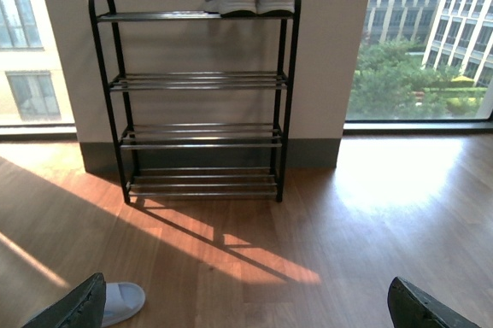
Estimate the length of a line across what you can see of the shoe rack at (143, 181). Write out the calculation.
Physical size ≈ 54.7 cm
Opposite edges: (105, 101), (291, 101)
Size in pixels = 291 − 105 = 186 px
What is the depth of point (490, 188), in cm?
116.4
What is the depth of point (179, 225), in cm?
100.5
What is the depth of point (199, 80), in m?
1.116
